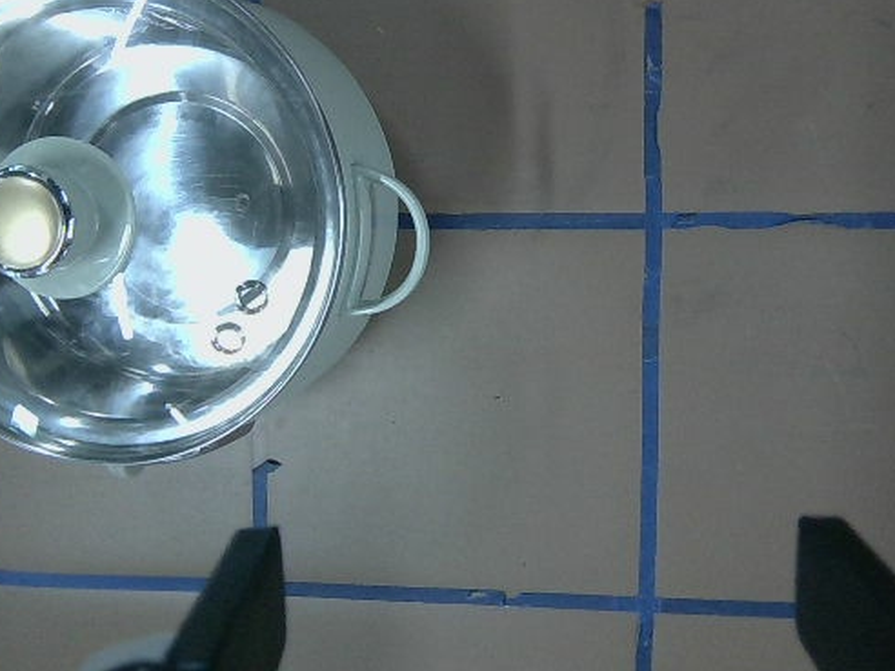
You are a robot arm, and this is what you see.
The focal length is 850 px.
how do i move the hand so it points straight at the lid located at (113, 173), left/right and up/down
Adjust 0.170 metres to the left and 0.061 metres up.
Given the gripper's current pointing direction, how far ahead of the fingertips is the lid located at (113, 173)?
0.221 metres forward.
